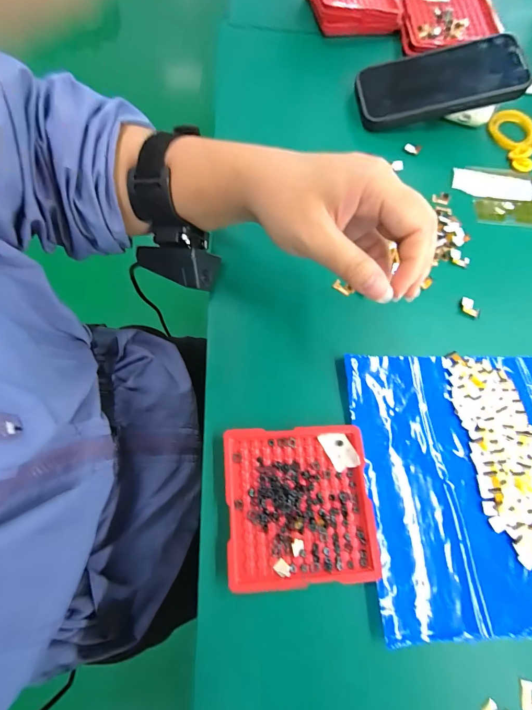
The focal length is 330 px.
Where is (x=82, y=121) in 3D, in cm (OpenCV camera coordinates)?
(-12.4, -15.5, 22.5)

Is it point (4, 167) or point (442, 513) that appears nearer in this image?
point (4, 167)

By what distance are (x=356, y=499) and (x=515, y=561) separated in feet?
0.38

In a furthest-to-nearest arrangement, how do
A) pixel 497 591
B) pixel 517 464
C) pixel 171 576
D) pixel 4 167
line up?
1. pixel 171 576
2. pixel 517 464
3. pixel 497 591
4. pixel 4 167

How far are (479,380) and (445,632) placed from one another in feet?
0.59

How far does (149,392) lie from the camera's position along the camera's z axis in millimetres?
298

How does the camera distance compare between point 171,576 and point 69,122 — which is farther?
point 171,576

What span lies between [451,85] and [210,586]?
50.0 cm

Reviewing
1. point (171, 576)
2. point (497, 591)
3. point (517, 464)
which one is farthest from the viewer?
point (171, 576)

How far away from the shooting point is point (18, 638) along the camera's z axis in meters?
0.16

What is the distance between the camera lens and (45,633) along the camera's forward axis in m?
0.18

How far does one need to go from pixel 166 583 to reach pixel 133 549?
0.242 feet

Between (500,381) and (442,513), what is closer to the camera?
(442,513)

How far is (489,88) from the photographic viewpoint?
1.190 ft

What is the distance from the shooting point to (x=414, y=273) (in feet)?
0.64

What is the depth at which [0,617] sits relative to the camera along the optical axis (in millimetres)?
159

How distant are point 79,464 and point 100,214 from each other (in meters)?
0.18

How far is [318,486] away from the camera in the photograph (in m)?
0.23

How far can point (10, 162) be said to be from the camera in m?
0.20

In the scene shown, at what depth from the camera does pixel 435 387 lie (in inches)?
10.92

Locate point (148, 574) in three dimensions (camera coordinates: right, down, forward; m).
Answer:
(-0.100, 0.185, 0.260)

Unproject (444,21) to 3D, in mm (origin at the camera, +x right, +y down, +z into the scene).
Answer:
(203, -383, 427)

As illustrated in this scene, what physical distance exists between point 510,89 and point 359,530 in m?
0.43
